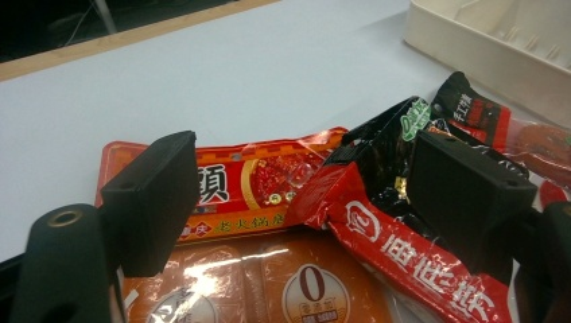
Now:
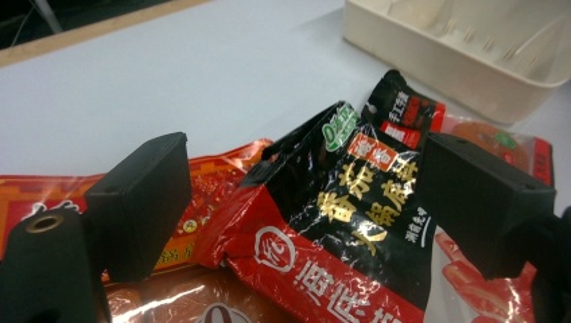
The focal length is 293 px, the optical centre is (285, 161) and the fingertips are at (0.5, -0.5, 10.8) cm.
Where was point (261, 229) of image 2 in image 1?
[349, 202]
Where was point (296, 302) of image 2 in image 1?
[388, 266]
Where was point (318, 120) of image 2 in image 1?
[395, 112]
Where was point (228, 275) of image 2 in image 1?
[318, 241]
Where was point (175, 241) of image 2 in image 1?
[263, 210]
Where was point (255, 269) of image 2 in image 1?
[349, 235]
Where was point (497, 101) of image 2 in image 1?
[564, 107]
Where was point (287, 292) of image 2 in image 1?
[378, 258]
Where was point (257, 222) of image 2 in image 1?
[347, 196]
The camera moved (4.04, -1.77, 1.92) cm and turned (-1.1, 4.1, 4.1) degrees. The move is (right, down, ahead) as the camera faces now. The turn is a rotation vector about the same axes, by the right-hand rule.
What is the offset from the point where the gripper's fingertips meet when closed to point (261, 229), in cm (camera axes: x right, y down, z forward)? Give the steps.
Match in image 1: (349, 202)
Lens distortion: small
With the camera's turn undone = (349, 202) rotated by (1.1, -4.1, -4.1) degrees = (330, 192)
Disparity in x = 330 - 261 = 69 px
Pixels from centre = 330 - 285 = 45 px
Depth = (focal length * move right - pixels from centre * move ahead) / disparity = (293 * 4.04 - 45 * 1.92) / 69 = (1183.72 - 86.4) / 69 = 1097.32 / 69 = 15.9 cm
Right of the camera = (x - centre x) * depth / focal length = (261 - 285) * 15.9 / 293 = -1.3 cm
Down from the camera = (y - centre y) * depth / focal length = (229 - 161) * 15.9 / 293 = 3.7 cm
From the fingertips = (right, down, depth) - fingertips = (-1.3, 3.7, 15.9) - (0.5, -0.5, 10.8) = (-1.8, 4.2, 5.1) cm
Between the fingers? no
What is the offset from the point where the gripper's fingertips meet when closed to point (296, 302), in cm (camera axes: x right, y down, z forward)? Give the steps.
Match in image 1: (388, 266)
Lens distortion: small
With the camera's turn undone = (388, 266) rotated by (1.1, -4.1, -4.1) degrees = (371, 251)
Disparity in x = 371 - 296 = 75 px
Pixels from centre = 371 - 285 = 86 px
Depth = (focal length * move right - pixels from centre * move ahead) / disparity = (293 * 4.04 - 86 * 1.92) / 75 = (1183.72 - 165.12) / 75 = 1018.6 / 75 = 13.6 cm
Right of the camera = (x - centre x) * depth / focal length = (296 - 285) * 13.6 / 293 = 0.5 cm
Down from the camera = (y - centre y) * depth / focal length = (302 - 161) * 13.6 / 293 = 6.5 cm
From the fingertips = (right, down, depth) - fingertips = (0.5, 6.5, 13.6) - (0.5, -0.5, 10.8) = (0.0, 7.0, 2.8) cm
Between the fingers? no
